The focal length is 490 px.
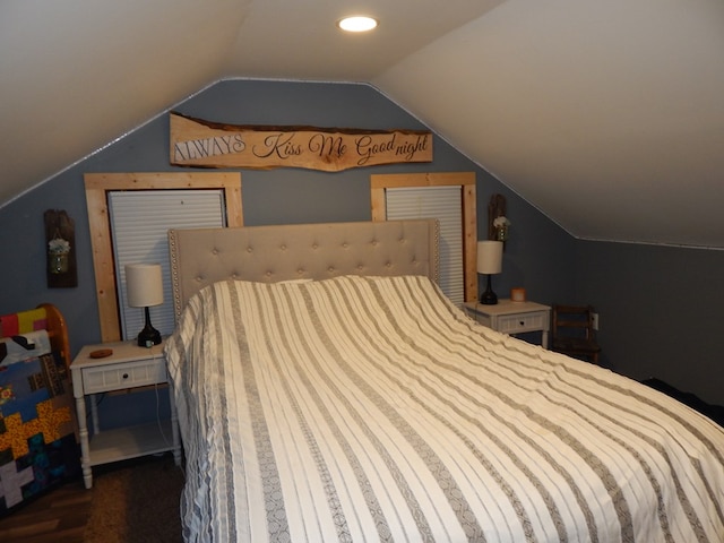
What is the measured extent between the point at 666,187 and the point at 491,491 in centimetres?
208

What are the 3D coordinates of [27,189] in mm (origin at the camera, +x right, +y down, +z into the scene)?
(-1763, -432, 2561)

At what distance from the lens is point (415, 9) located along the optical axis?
1.96 metres

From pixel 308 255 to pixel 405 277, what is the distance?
62 centimetres

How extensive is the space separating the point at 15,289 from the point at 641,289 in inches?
150

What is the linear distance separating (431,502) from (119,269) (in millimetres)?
2349

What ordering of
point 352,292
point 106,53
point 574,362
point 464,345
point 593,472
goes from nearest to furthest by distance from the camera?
point 593,472 < point 106,53 < point 574,362 < point 464,345 < point 352,292

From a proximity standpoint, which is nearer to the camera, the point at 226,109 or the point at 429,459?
the point at 429,459

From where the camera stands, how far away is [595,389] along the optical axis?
5.47 feet

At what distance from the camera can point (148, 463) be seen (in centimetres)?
275

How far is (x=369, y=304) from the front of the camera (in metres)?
2.71

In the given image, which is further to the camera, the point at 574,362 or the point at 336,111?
the point at 336,111

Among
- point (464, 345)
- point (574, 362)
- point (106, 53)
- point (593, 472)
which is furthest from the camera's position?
point (464, 345)

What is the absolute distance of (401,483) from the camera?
1.17 meters

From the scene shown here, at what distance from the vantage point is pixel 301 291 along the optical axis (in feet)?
8.84

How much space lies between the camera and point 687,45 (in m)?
1.63

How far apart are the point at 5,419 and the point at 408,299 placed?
2075mm

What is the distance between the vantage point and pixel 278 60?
2639 mm

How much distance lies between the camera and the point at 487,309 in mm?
3311

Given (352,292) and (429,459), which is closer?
(429,459)

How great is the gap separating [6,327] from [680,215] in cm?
354

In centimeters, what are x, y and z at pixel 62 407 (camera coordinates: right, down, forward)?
(-154, 70, 249)

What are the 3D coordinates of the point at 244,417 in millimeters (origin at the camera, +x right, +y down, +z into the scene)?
(-374, 468, 1550)
